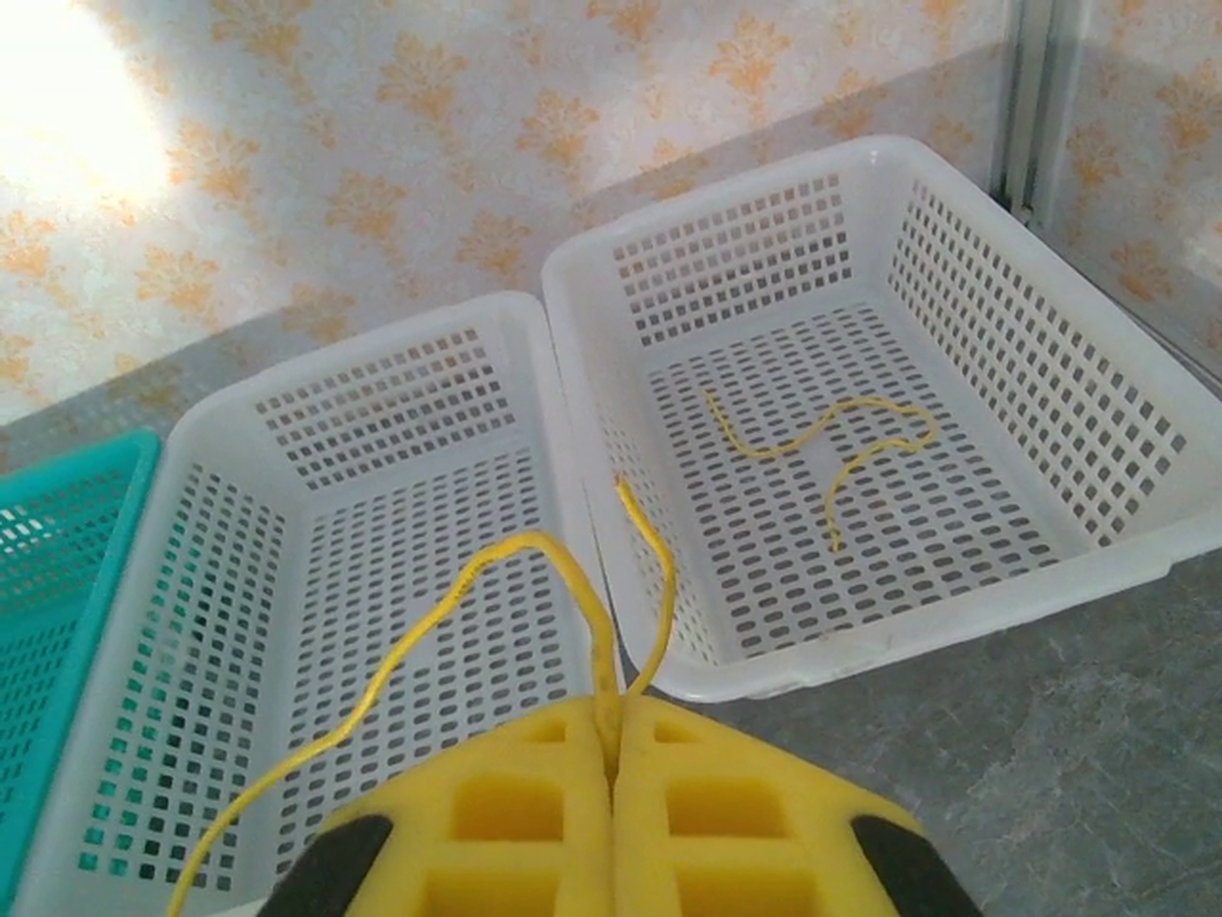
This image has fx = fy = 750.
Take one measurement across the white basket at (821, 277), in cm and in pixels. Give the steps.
Physical span ~ 26.5 cm
Opposite edges: (586, 486), (1131, 323)
Span in the image = sqrt((1131 - 586)**2 + (486 - 323)**2) = 569 px
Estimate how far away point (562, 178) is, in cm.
53.8
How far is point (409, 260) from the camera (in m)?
0.55
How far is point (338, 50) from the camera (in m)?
0.45
